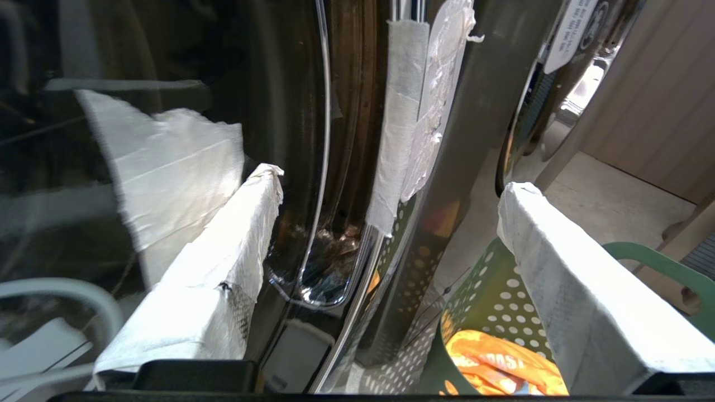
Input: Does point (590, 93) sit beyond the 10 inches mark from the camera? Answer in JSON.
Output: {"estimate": true}
